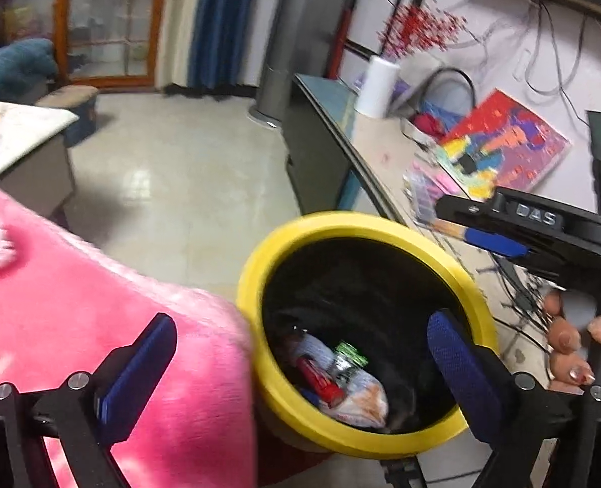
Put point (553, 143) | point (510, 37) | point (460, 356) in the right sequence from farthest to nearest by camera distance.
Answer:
point (510, 37), point (553, 143), point (460, 356)

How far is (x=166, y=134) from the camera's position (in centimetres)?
139.8

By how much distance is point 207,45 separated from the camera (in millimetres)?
1513

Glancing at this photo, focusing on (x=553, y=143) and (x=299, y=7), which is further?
(x=299, y=7)

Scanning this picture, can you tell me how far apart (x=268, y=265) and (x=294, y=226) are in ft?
0.20

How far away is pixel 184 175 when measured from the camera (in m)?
1.20

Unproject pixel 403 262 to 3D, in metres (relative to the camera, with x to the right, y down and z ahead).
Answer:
(0.130, 0.024, 0.375)

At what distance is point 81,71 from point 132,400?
2638mm

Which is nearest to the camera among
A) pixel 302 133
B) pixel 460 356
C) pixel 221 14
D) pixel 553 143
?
pixel 460 356

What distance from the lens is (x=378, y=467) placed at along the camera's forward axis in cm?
60.5

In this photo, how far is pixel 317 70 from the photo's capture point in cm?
160.6

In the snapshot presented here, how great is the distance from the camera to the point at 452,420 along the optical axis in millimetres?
205

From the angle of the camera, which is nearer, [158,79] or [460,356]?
[460,356]

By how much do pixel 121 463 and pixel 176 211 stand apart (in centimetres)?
102.8

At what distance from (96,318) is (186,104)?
1.90 metres

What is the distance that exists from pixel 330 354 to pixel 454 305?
197 mm

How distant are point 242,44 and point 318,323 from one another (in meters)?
1.86

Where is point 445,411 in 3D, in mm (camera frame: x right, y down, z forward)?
(137, 160, 239)

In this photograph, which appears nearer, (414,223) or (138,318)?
(138,318)

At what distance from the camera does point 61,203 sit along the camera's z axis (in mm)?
704

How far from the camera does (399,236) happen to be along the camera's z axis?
36.5 centimetres

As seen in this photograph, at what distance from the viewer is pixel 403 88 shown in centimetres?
95.6

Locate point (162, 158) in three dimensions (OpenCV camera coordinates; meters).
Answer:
(-0.618, -0.379, 1.252)
